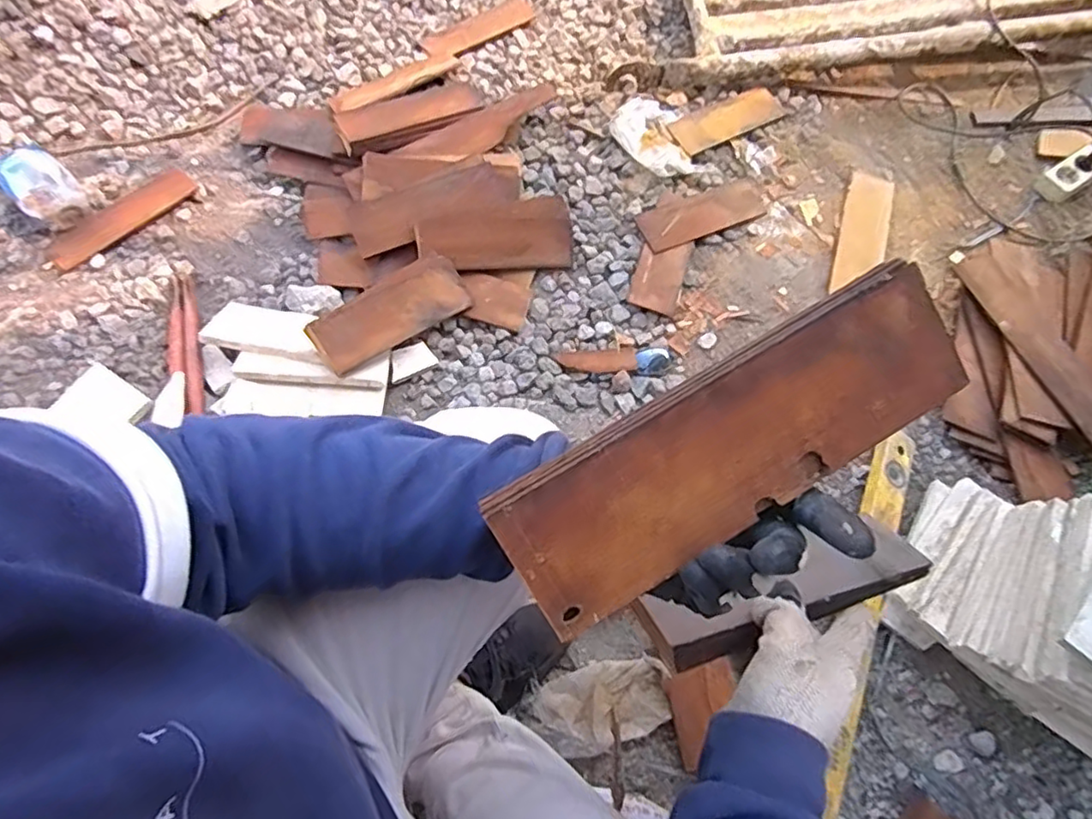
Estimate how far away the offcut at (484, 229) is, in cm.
98.3
